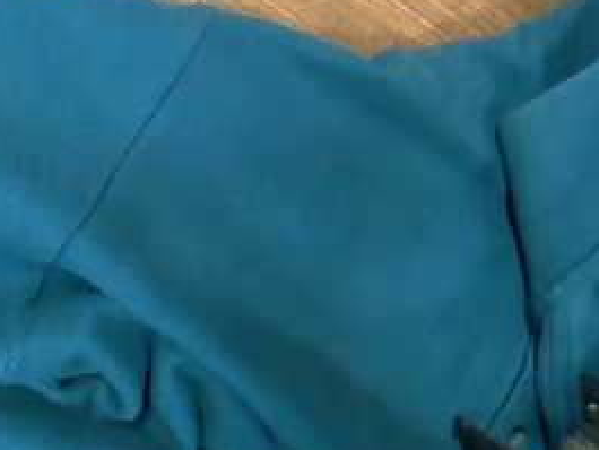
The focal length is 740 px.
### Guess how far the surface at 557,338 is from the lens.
Around 32.0 cm

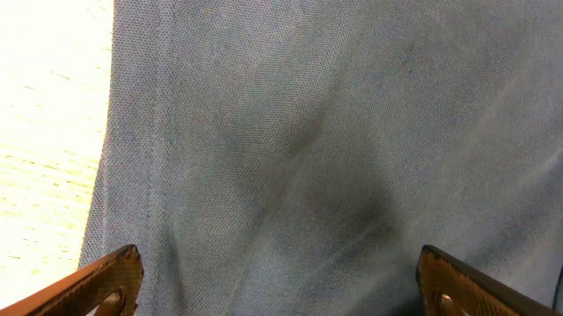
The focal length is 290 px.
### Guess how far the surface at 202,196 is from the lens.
Around 12.6 cm

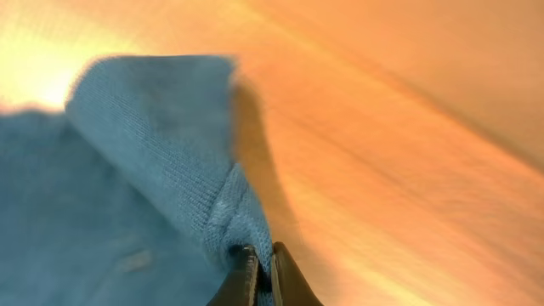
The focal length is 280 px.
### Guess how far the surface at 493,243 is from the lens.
Around 23.7 cm

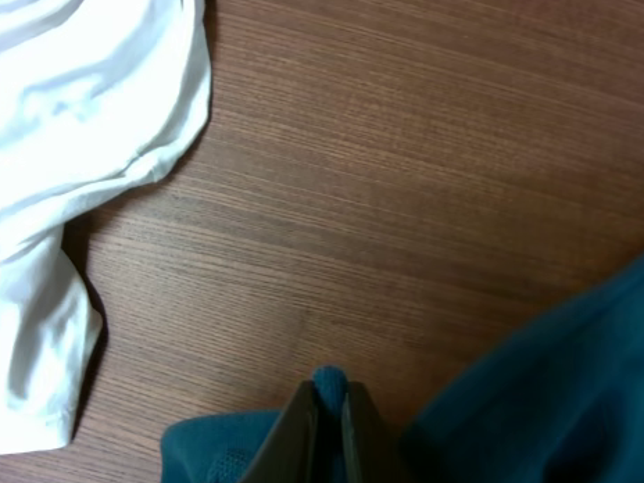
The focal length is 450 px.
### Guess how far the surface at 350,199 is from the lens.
Around 26.0 cm

